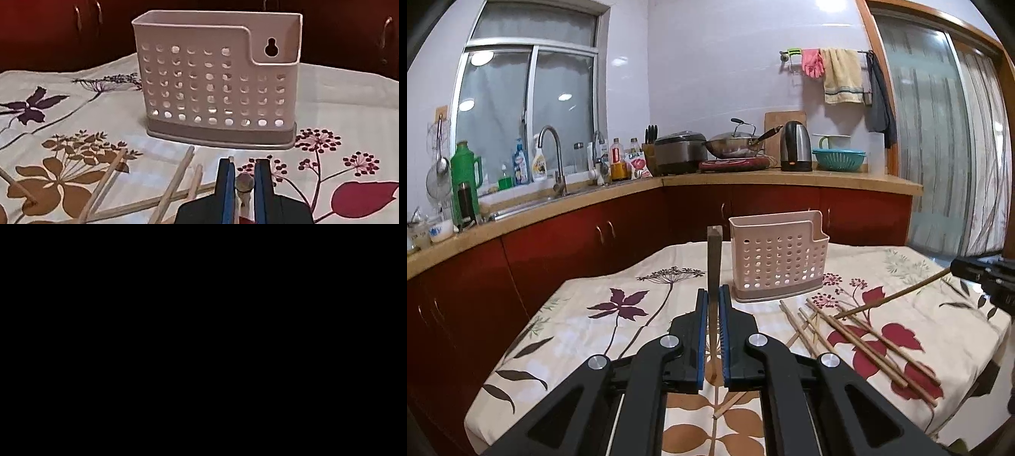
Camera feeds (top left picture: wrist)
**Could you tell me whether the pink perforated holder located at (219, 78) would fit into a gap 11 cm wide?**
No

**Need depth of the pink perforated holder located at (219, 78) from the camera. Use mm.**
400 mm

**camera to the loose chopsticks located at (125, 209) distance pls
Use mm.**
324 mm

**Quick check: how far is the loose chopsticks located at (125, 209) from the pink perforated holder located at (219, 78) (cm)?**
17.0 cm

